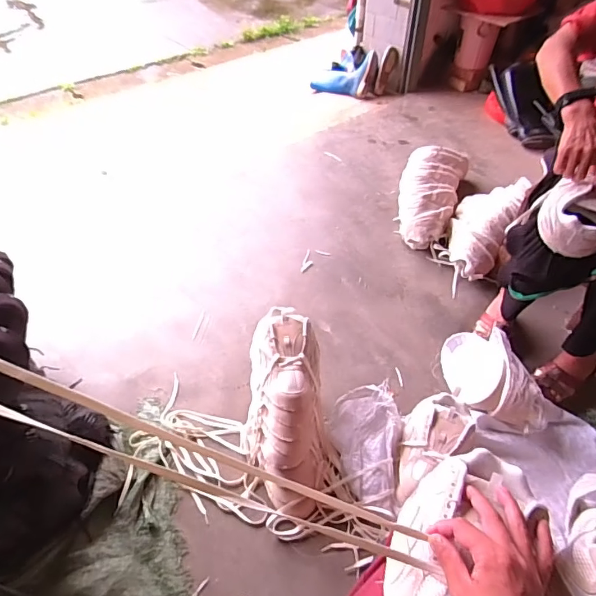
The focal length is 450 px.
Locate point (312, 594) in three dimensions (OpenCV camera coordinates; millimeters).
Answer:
(28, 550, 833)

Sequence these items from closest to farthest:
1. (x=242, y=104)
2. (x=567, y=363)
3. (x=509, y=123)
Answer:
(x=567, y=363), (x=509, y=123), (x=242, y=104)

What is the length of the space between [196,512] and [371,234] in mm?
1074

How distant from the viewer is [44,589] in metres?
0.809

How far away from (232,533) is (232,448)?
17.7 centimetres

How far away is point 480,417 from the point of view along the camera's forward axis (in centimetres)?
107.3

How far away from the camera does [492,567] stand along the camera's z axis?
1.256 feet

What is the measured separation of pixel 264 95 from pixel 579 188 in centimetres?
193.9

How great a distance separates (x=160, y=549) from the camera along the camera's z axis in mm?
890

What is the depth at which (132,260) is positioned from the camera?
1.504 m

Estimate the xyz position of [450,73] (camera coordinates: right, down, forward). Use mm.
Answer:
(787, -1157, 2311)

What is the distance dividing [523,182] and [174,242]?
1225mm

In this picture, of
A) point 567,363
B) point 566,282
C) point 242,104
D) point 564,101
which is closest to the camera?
point 564,101

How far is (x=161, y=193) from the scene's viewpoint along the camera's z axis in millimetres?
1767

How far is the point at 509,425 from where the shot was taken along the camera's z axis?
3.435 ft

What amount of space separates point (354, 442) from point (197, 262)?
2.661 feet

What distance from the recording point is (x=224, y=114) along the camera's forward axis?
90.19 inches

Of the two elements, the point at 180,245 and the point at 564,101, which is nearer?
the point at 564,101

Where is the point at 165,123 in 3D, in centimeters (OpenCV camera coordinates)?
(-65.3, -86.3, 221.7)

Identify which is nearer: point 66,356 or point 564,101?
point 564,101

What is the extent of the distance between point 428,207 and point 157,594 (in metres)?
1.284

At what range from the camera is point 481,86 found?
91.26 inches

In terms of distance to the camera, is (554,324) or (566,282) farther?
(554,324)
